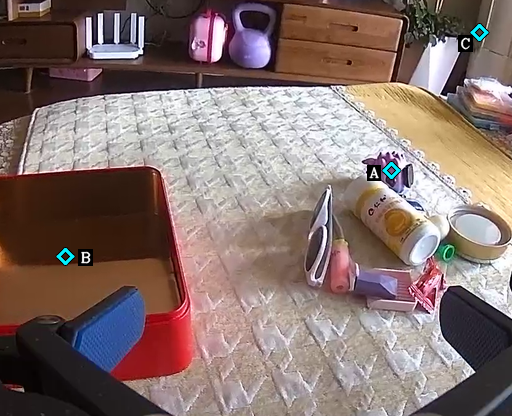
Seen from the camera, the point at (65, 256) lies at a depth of 39.0 cm.
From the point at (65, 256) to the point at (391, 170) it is 35.5 cm.
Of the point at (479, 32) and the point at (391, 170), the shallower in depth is the point at (391, 170).
